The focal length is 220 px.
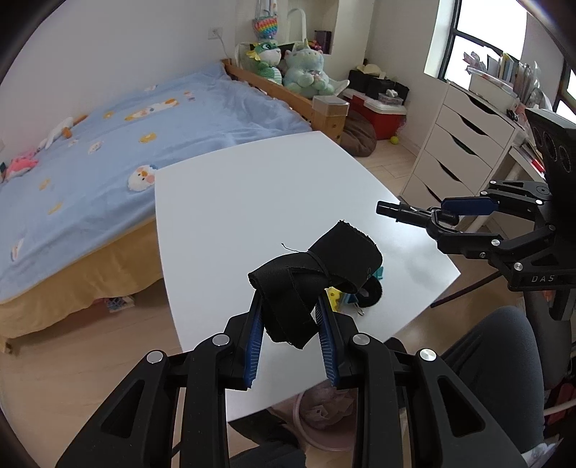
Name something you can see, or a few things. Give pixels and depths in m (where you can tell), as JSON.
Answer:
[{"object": "black ring", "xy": [371, 293]}, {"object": "black fabric strap", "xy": [316, 265], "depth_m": 0.116}, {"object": "white table", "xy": [252, 202], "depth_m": 0.290}]

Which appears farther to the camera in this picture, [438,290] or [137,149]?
[137,149]

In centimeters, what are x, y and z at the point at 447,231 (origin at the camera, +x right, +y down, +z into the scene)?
(12.2, -1.0, 14.1)

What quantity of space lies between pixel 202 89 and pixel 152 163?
28.85 inches

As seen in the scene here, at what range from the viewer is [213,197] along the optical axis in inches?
11.43

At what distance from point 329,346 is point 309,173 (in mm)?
296

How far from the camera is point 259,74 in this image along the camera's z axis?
88.8 cm

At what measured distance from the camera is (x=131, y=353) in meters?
0.54

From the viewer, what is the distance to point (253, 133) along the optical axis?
0.46 m

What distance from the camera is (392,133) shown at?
4.620ft

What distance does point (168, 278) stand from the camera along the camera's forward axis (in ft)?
0.71

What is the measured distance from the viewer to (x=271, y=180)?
31.9 centimetres

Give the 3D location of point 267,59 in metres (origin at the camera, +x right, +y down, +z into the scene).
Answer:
(-0.118, -0.930, 0.828)

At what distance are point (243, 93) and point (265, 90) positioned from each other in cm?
8.7

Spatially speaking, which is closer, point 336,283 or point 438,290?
point 336,283

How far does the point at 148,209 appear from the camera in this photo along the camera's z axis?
0.39m

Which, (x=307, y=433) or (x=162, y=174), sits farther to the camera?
(x=307, y=433)

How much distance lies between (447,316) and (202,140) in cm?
103.6
